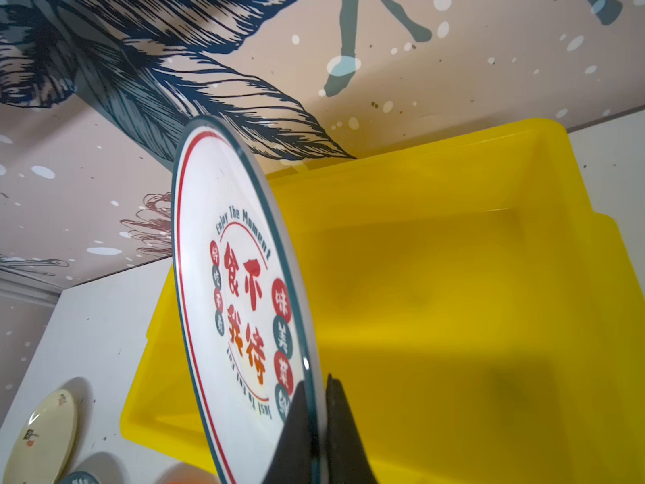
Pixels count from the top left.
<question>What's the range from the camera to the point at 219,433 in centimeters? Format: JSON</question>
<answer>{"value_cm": 18.6}</answer>
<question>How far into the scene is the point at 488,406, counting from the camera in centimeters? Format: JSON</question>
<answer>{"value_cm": 21.3}</answer>
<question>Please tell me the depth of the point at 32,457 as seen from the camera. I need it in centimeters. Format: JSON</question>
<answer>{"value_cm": 41.7}</answer>
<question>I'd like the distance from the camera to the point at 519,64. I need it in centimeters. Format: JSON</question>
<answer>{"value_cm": 25.0}</answer>
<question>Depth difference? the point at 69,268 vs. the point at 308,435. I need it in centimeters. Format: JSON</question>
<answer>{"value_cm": 49.5}</answer>
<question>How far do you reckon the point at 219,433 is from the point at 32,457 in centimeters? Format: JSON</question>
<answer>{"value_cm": 48.3}</answer>
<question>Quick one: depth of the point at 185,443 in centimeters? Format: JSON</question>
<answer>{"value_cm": 21.6}</answer>
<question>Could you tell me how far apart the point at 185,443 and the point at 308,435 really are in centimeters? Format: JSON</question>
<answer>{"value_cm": 20.8}</answer>
